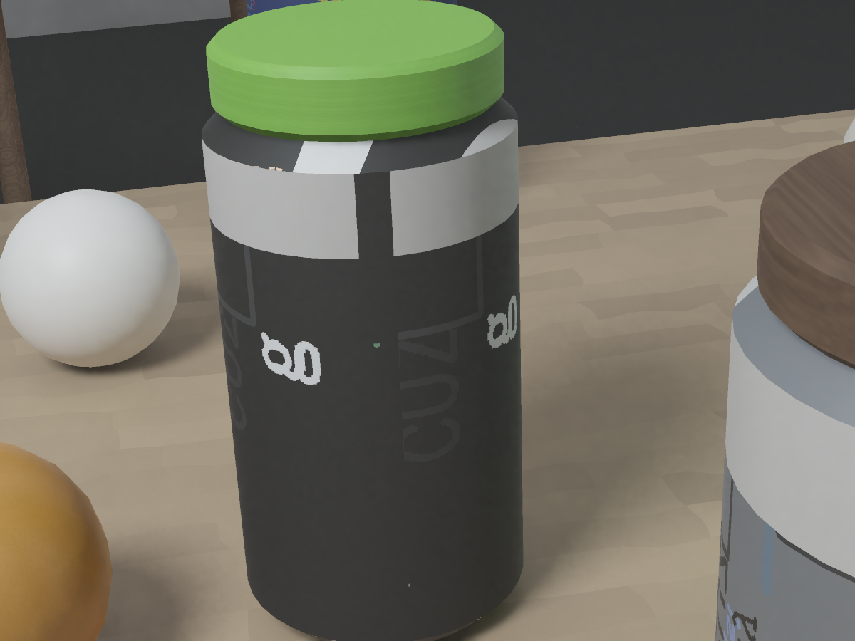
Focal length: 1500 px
Q: Compute the depth of the jar near <370, 312> in camera coordinates. I need it in mm.
A: Approximately 303 mm.
Q: How far away does the ball near <89, 278> sit from the point where this was shot? I need it in mm.
A: 453 mm.
Q: What's the camera's distance to point <782, 634>? I need it in mm.
A: Close to 221 mm.
Q: Range to point <764, 268>? I need it in mm.
A: Roughly 218 mm from the viewpoint.
Q: Which is the more faraway one, point <225, 415> or point <483, 452>?
A: Probably point <225, 415>.
Q: If I'm looking through this camera, how far away is point <254, 426>? I need it in mm.
A: Somewhere near 328 mm.
